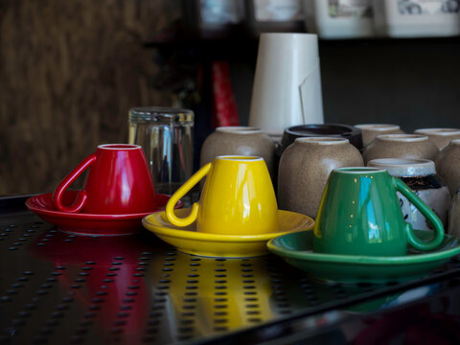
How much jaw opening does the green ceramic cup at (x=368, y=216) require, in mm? 57mm
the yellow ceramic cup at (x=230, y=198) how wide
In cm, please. 5.7cm
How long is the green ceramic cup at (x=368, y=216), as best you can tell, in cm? 8.2cm
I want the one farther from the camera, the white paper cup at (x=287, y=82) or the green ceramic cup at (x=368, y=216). the white paper cup
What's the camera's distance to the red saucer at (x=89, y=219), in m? 0.752m
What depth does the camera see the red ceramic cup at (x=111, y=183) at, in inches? 30.2in
